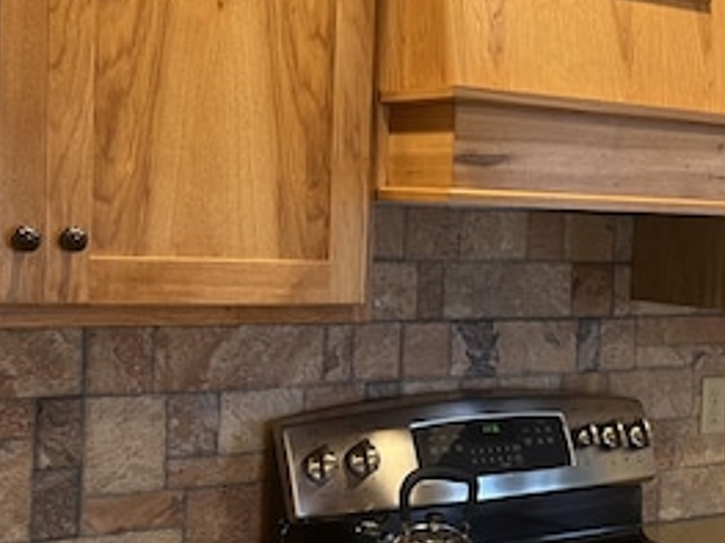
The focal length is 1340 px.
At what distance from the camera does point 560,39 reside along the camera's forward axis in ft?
5.74

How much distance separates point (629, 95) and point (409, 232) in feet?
1.57

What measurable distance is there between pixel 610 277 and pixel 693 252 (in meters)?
0.17

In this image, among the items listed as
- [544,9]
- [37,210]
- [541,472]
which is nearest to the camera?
[37,210]

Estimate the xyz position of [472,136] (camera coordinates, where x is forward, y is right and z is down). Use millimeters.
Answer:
(1633, 135, -164)

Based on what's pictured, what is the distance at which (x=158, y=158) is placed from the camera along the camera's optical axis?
1.56 metres

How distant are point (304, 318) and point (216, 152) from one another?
249 millimetres

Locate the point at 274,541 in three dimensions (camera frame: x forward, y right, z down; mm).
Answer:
(2020, -132, 408)

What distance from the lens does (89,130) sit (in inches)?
59.4

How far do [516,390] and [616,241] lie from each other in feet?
1.14

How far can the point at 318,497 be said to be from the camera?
196 centimetres

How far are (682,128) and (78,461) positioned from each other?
948mm

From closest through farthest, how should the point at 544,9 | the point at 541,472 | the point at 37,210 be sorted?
the point at 37,210
the point at 544,9
the point at 541,472

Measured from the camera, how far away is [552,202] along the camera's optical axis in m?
1.71

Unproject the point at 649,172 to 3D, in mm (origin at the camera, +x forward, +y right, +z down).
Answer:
(1801, 388, -134)

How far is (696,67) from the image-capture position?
6.12 feet

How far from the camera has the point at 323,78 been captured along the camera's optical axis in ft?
5.49

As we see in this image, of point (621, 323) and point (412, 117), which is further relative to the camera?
point (621, 323)

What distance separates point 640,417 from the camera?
2321mm

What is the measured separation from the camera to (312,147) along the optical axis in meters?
1.67

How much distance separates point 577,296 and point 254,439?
0.67m

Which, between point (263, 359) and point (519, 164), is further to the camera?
point (263, 359)

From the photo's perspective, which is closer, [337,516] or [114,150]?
[114,150]
